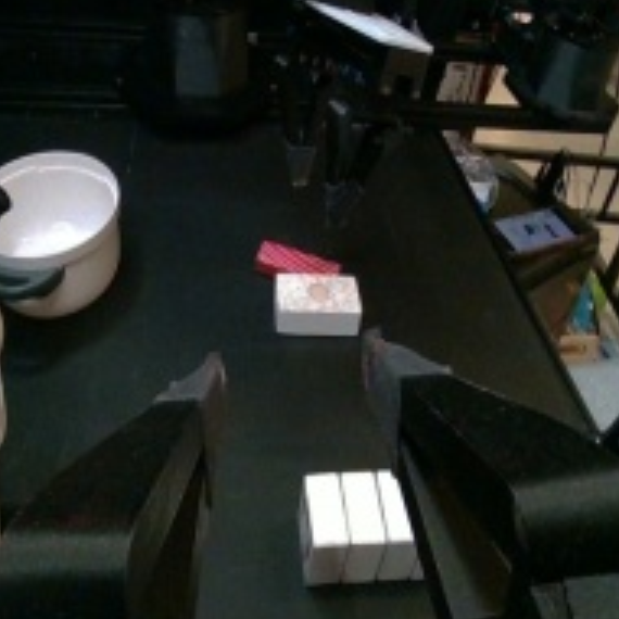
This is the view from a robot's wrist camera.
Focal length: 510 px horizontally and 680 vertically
Question: I'd like the distance from the camera to the white bowl. Answer in inches.
Answer: 18.2 in.

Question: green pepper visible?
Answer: No.

